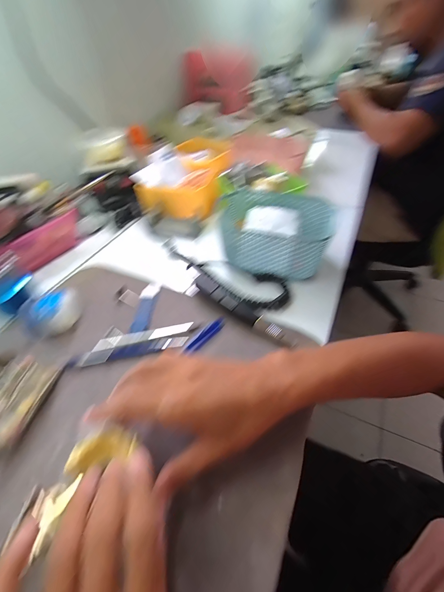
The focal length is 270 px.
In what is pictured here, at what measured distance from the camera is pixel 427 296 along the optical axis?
143.7cm

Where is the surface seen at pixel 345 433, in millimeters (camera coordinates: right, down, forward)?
(455, 508, 991)

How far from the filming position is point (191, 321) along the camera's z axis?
346 mm

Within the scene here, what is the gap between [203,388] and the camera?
214 mm

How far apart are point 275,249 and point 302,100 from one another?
1.103m

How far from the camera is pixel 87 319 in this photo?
0.356 meters

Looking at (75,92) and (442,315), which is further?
(442,315)

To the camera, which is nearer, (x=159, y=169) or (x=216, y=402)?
(x=216, y=402)

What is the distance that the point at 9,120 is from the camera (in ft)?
1.510

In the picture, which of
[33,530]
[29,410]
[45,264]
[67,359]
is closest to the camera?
[33,530]

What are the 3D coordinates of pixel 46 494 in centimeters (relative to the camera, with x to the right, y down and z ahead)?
(-13.7, 15.5, 21.0)

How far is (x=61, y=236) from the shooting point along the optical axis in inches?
18.51

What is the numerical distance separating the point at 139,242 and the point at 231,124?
0.429 metres

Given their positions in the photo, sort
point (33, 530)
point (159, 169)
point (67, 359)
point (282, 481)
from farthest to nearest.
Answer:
point (159, 169)
point (67, 359)
point (282, 481)
point (33, 530)

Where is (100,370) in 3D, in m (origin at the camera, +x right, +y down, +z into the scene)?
(-0.137, 0.084, 0.304)

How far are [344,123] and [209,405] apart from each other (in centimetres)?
117.1

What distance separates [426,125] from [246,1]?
93.4 centimetres

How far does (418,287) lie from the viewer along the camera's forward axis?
144.0 cm

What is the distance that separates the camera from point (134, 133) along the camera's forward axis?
0.681 meters

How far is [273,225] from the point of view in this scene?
1.404 ft

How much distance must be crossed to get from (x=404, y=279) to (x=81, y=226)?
153.3 cm

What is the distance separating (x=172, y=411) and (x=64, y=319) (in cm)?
22.2
